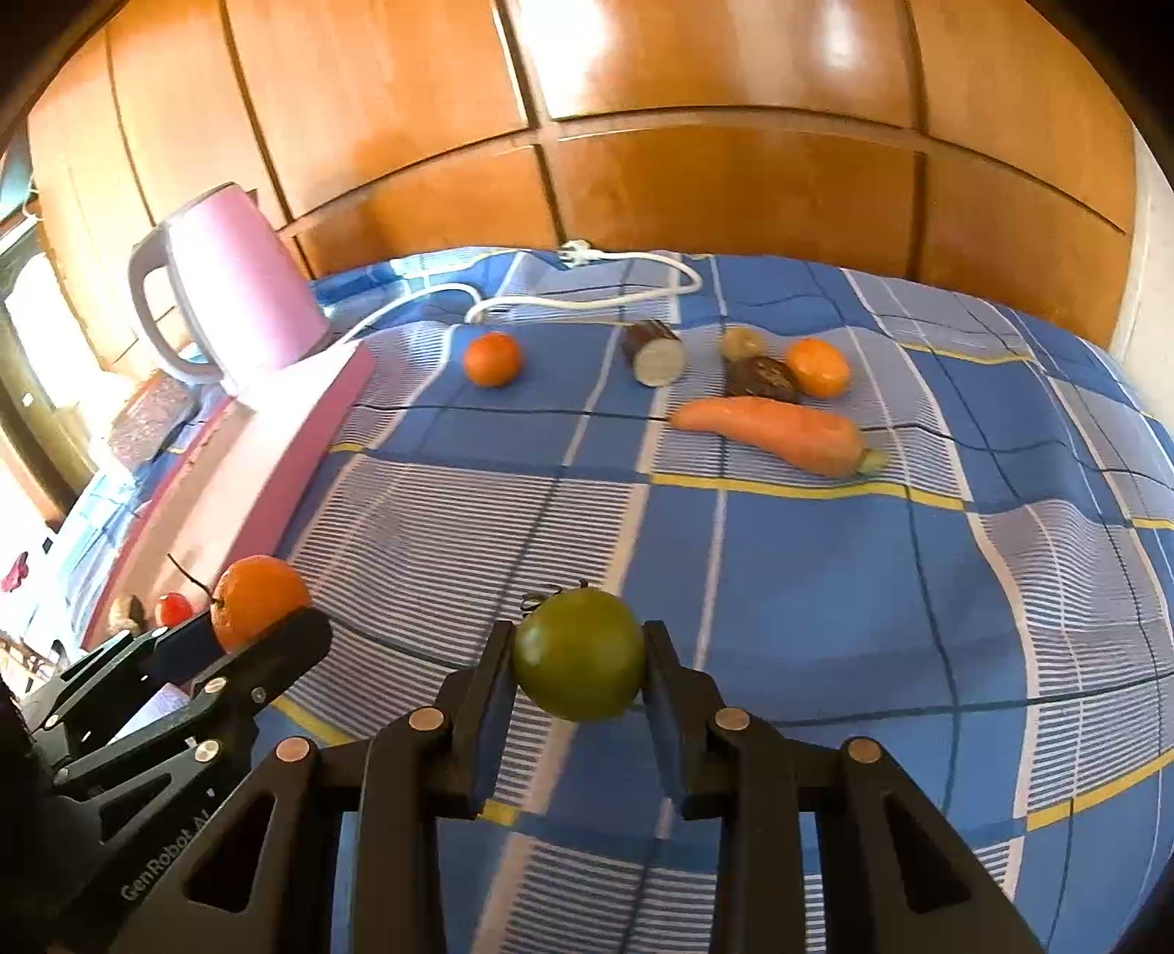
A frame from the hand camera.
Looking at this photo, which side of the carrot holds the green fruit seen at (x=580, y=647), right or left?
left

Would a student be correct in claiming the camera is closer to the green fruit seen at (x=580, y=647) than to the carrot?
yes

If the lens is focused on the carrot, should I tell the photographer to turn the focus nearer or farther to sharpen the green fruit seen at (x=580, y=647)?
nearer

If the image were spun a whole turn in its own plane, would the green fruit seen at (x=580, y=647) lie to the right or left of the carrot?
left

